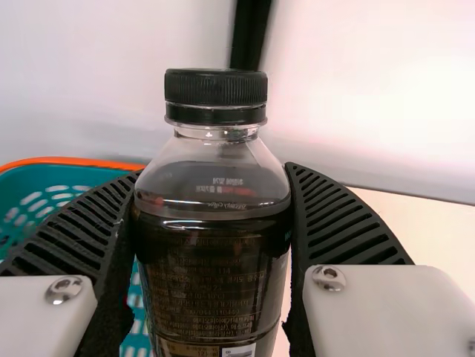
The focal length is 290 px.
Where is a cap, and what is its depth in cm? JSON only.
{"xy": [202, 97], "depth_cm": 9.4}
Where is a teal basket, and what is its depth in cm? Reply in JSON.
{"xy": [35, 190], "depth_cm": 40.0}
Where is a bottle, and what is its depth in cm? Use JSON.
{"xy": [211, 213], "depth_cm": 8.9}
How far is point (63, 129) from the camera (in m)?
0.512
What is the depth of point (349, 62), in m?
0.358
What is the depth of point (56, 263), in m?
0.079
